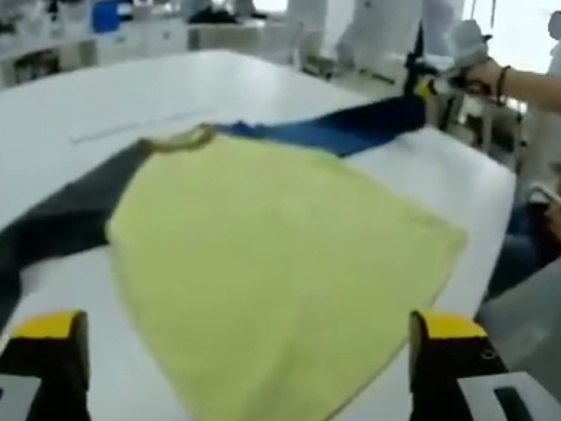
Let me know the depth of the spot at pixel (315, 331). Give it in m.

Approximately 0.232 m.

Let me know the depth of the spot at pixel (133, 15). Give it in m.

Approximately 3.620 m.

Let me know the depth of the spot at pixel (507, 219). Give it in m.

Approximately 0.402 m.

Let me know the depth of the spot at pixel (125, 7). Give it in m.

Approximately 3.890 m.

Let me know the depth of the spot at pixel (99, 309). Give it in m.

Approximately 0.211 m.

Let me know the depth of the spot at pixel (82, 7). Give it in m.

Approximately 1.531 m.

